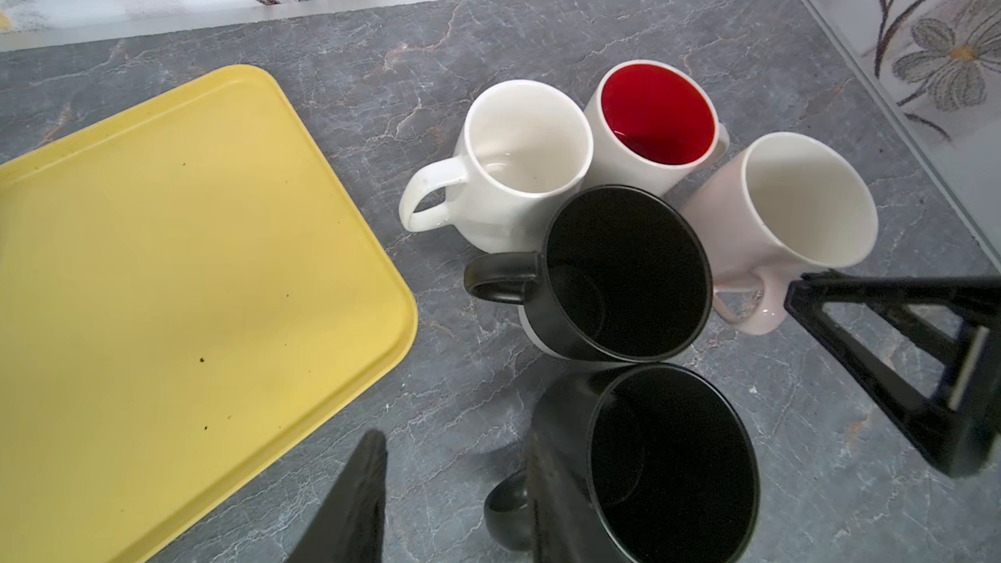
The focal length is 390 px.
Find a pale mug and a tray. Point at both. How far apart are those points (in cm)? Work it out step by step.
Pale mug: at (548, 146), depth ≈ 26.8 cm
Tray: at (197, 308), depth ≈ 26.3 cm
Offset across the image ≈ 26.1 cm
Depth offset = 26.8 − 26.3 = 0.5 cm
Distance = √(offset across the image² + depth offset²) = √(26.1² + 0.5²) = 26.1 cm
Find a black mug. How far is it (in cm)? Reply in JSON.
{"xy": [615, 289], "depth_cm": 27.3}
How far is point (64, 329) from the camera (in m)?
0.25
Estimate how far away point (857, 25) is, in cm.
47.6
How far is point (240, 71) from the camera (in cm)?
32.2
